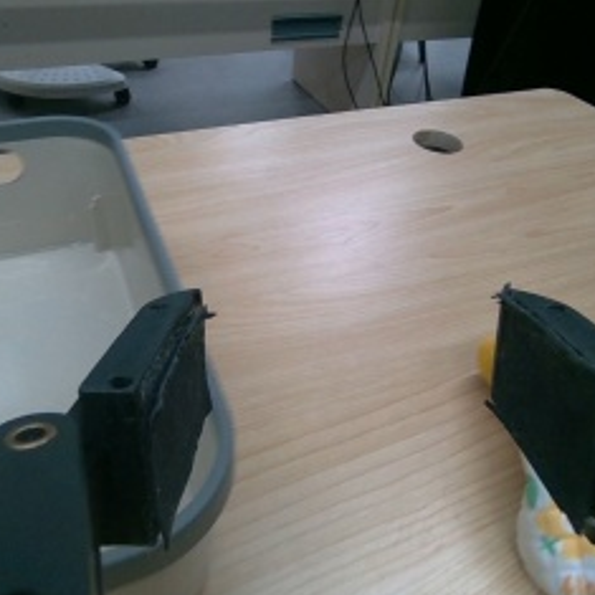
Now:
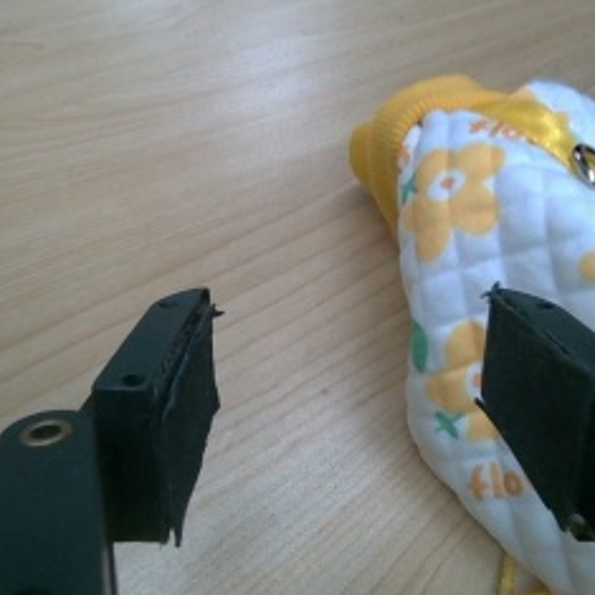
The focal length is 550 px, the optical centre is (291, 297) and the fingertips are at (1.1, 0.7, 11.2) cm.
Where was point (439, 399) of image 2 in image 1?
[544, 526]
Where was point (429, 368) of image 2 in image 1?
[538, 505]
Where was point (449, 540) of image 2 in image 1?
out of view
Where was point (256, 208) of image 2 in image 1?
[408, 382]
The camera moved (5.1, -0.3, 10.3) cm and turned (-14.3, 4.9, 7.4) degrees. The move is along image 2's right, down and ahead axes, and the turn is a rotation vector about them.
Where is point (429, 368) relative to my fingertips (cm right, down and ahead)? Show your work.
Same point in image 1: (538, 505)
Lens distortion: small
With the camera's turn undone = (538, 505) rotated by (14.3, -4.9, -7.4) degrees = (486, 328)
Parallax in x = 486 − 429 = 57 px
Pixels from centre = 486 − 291 = 195 px
Depth = (focal length × move right − pixels from centre × move ahead) ÷ parallax = (550 × 5.1 − 195 × 10.3) ÷ 57 = (2805 − 2008.5) ÷ 57 = 796.5 ÷ 57 = 14.0 cm
Right of the camera = (x − centre x) × depth ÷ focal length = (429 − 291) × 14.0 ÷ 550 = 3.5 cm
Down from the camera = (y − centre y) × depth ÷ focal length = (368 − 297) × 14.0 ÷ 550 = 1.8 cm
From the fingertips = (right, down, depth) − fingertips = (3.5, 1.8, 14.0) − (1.1, 0.7, 11.2) = (2.4, 1.1, 2.8) cm
Is that point where the fingertips would close? no
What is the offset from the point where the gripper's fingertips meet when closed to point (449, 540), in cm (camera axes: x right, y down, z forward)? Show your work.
Same point in image 1: out of view, so can't triangulate
Estimated depth ≈ 14.5 cm
Right of the camera = (x − centre x) × depth ÷ focal length = (449 − 291) × 14.5 ÷ 550 = 4.2 cm
Down from the camera = (y − centre y) × depth ÷ focal length = (540 − 297) × 14.5 ÷ 550 = 6.4 cm
From the fingertips = (right, down, depth) − fingertips = (4.2, 6.4, 14.5) − (1.1, 0.7, 11.2) = (3.1, 5.7, 3.3) cm
Is that point where the fingertips would close? no
